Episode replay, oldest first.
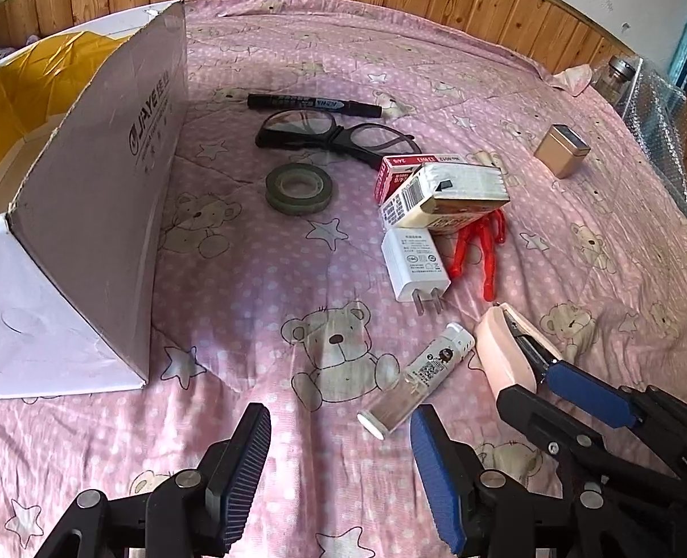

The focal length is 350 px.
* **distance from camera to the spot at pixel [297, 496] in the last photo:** 12.8 cm
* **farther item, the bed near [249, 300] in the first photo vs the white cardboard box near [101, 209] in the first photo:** The bed
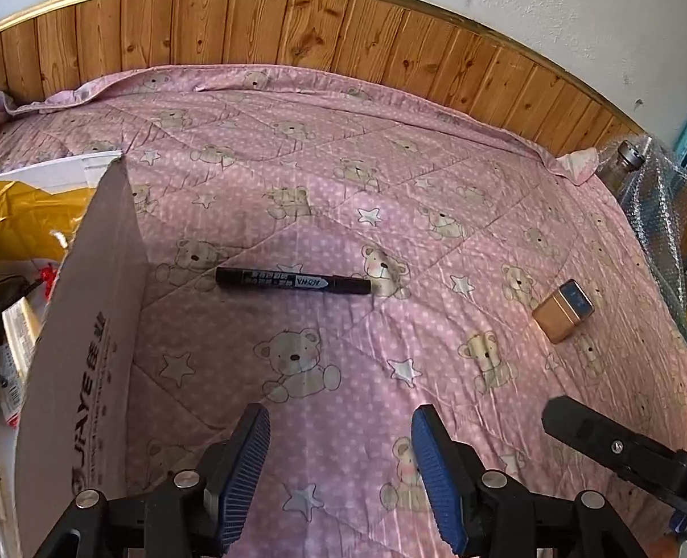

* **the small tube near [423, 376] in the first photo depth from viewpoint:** 17.1 cm
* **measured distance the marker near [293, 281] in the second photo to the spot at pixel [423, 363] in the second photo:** 12.9 cm
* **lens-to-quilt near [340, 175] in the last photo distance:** 42.4 cm
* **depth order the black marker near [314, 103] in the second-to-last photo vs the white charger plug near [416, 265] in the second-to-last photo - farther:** The black marker
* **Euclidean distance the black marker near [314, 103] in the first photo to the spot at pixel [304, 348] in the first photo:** 25.4 cm
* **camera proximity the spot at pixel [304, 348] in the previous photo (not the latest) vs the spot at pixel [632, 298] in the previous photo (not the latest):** The spot at pixel [304, 348] in the previous photo (not the latest)
